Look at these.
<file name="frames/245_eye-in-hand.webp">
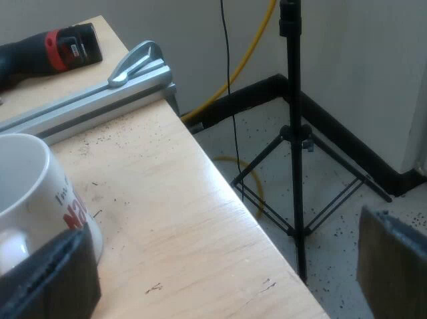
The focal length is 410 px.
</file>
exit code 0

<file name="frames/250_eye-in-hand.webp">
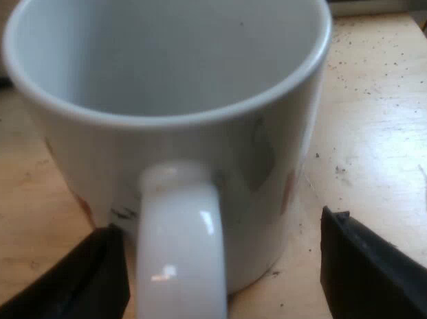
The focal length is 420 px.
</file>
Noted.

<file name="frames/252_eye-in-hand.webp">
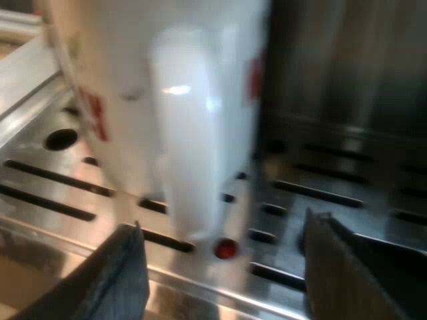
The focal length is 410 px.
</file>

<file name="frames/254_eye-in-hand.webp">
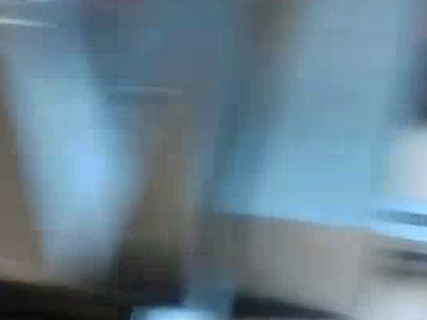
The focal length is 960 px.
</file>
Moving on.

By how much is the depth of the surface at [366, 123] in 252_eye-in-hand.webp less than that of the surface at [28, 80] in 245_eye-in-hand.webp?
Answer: 30.2cm
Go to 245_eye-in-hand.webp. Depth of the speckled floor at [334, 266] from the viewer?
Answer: 102.9cm
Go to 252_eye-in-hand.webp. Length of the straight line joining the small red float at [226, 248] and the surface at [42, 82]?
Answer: 18.8cm
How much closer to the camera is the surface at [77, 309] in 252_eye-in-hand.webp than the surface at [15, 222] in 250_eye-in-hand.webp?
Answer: 10.8cm
